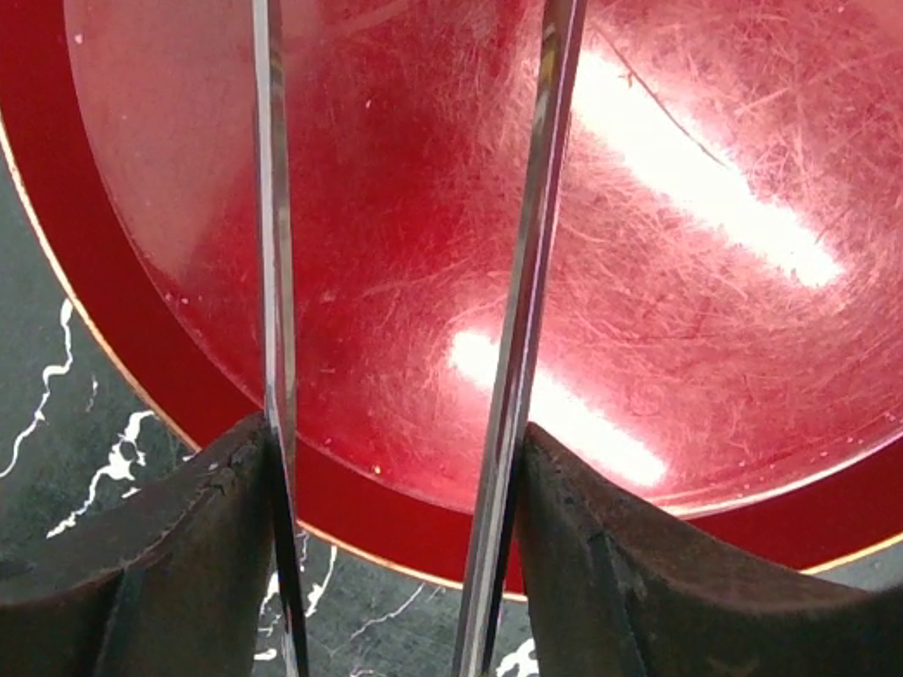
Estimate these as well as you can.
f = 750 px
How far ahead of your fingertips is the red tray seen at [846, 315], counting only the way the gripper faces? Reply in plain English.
It's 5.6 cm.

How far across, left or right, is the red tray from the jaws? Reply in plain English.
12.4 cm to the right or so.

